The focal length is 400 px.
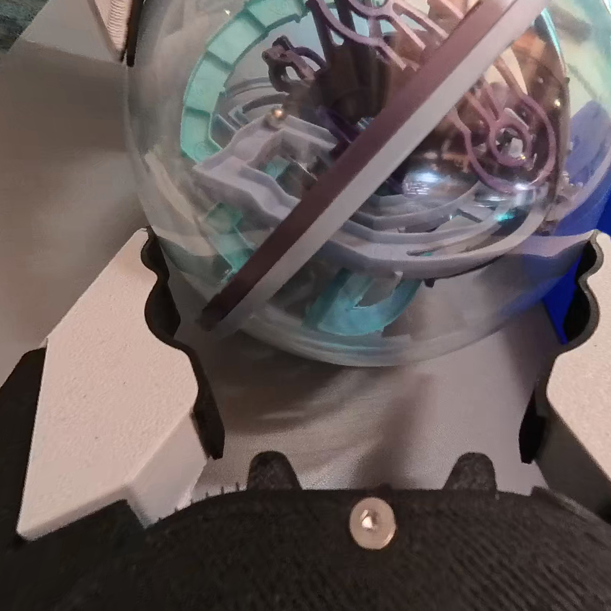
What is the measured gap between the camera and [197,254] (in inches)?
3.77

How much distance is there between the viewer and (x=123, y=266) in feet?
0.358

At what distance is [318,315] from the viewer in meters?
0.095

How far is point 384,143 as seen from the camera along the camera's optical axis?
61mm

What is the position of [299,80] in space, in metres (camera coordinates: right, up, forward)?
(-0.001, 0.045, 0.074)

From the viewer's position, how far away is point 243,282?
82 mm

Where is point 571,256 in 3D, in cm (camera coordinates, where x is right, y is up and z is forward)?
(7.0, 1.3, 9.3)

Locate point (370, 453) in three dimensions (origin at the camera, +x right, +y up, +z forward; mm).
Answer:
(28, -58, 168)

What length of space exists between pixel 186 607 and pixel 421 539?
2.7cm

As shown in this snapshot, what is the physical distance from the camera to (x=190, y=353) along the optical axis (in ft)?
0.279

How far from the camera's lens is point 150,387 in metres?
0.079

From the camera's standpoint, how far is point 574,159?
7.7cm

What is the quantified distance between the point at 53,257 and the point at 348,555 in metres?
0.180

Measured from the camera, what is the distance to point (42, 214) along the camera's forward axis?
0.195 metres
